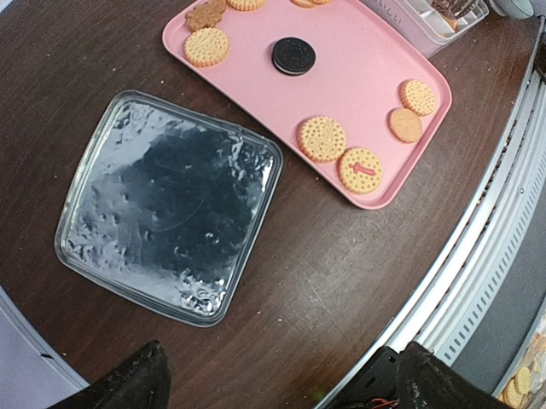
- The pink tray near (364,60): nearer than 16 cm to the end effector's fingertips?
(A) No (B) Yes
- A
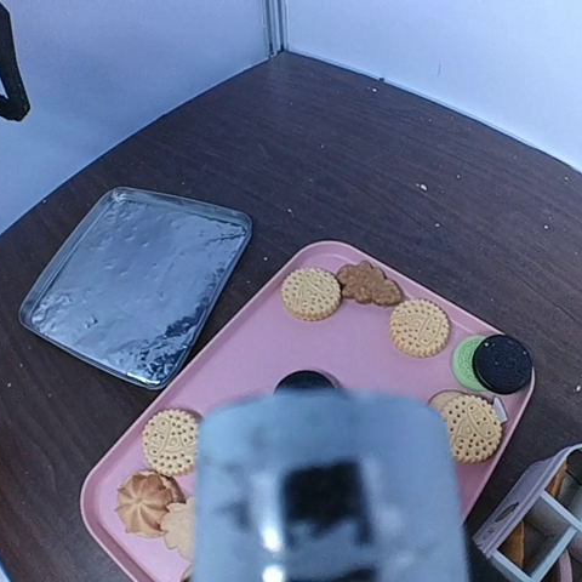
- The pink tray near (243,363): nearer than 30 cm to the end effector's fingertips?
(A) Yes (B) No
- A
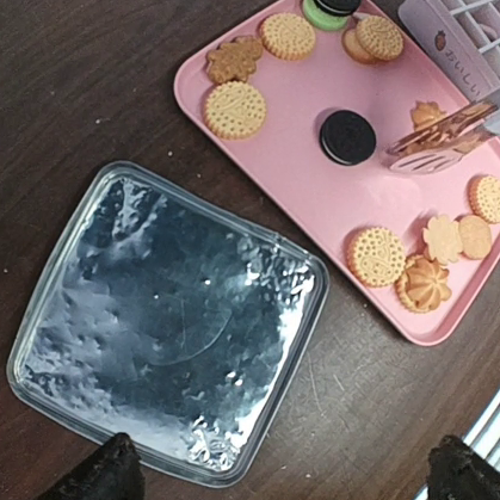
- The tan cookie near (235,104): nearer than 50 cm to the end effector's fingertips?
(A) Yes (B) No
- A
